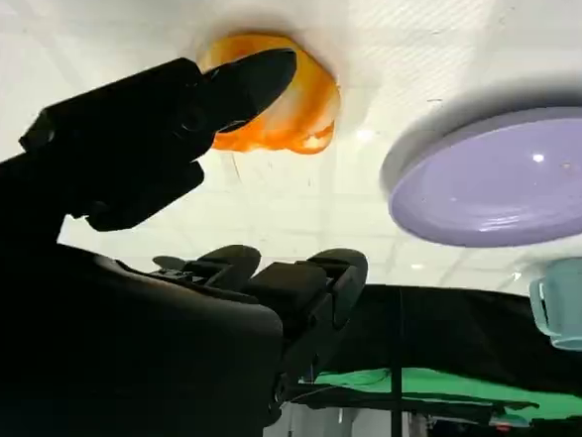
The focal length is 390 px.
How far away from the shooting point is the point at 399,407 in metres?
0.878

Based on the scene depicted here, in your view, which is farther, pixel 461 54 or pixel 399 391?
pixel 399 391

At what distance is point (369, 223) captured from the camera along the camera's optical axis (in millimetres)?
419

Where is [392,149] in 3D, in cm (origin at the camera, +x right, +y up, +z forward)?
(7.9, 5.4, 30.3)

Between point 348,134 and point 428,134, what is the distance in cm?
5.8

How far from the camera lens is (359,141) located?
0.298 meters

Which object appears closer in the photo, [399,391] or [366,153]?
[366,153]

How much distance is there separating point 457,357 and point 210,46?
0.851 meters

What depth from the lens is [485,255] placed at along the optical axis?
1.544 ft

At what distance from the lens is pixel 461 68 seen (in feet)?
0.753

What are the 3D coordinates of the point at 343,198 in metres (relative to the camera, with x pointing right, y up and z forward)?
(0.051, 0.019, 0.377)

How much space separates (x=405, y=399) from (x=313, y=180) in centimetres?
101.0

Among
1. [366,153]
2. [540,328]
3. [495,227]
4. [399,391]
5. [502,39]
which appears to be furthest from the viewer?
[399,391]

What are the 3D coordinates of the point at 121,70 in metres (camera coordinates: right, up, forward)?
(-0.109, 0.095, 0.250)

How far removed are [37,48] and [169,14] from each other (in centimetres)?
9.4

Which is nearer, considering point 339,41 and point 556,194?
point 339,41

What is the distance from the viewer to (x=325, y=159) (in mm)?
323

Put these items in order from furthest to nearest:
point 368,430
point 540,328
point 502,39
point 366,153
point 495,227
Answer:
point 368,430 → point 540,328 → point 495,227 → point 366,153 → point 502,39

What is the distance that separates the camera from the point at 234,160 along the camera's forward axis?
0.337 metres

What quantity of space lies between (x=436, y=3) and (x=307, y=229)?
0.929 ft

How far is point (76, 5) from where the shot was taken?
0.211 meters

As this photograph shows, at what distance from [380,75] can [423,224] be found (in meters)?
0.182

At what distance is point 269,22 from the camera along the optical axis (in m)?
0.213
